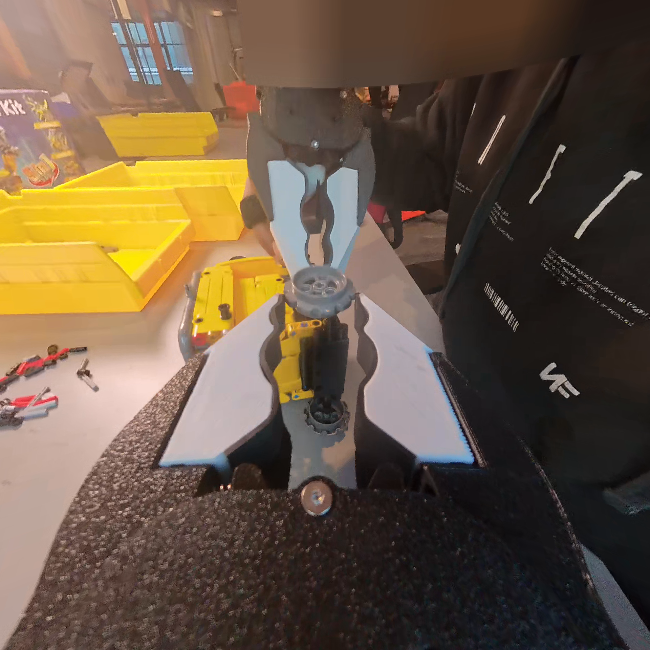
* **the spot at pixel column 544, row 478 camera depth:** 178 mm
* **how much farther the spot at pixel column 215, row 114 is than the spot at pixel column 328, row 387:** 2475 mm
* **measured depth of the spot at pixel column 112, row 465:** 61 mm
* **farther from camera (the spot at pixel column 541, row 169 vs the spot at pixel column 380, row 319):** the spot at pixel column 541, row 169
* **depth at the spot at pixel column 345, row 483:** 202 mm
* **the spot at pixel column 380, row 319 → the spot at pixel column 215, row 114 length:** 3466 mm
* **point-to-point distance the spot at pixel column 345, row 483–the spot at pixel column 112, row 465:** 177 mm
